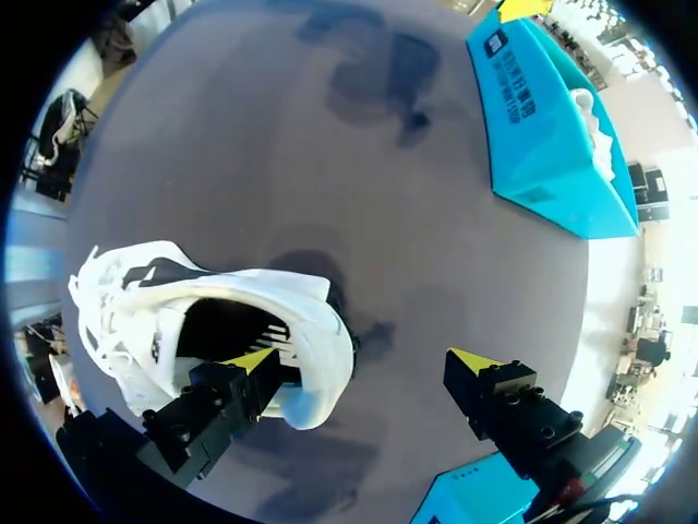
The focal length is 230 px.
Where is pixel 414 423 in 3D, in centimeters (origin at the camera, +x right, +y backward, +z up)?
(5.9, -21.8, -17.9)

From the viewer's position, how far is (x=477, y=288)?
0.232 m

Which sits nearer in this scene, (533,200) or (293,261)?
(293,261)

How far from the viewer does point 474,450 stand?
0.801ft

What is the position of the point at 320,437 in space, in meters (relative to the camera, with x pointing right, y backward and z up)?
(-0.047, -0.194, -0.180)

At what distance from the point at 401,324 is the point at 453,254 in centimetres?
8.8

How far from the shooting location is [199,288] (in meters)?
0.095

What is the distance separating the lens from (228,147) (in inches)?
6.80

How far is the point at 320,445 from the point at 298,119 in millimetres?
344

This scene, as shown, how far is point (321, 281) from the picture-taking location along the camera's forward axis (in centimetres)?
18.2

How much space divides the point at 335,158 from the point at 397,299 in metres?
0.144

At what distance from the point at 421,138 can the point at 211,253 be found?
0.792 ft

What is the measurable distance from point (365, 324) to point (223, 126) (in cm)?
24.9

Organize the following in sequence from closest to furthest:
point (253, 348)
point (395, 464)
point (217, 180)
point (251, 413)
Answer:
1. point (251, 413)
2. point (253, 348)
3. point (217, 180)
4. point (395, 464)

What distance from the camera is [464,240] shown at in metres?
0.227

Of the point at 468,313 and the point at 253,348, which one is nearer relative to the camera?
the point at 253,348

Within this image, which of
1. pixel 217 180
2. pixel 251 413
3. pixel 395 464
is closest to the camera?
pixel 251 413

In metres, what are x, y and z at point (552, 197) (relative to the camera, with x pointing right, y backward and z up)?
(0.220, -0.192, 0.083)

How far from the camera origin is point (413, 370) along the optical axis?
0.707ft

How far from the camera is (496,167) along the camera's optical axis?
8.95 inches

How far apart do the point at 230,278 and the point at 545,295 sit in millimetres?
380

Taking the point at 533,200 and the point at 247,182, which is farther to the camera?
the point at 533,200

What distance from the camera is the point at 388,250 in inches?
8.21
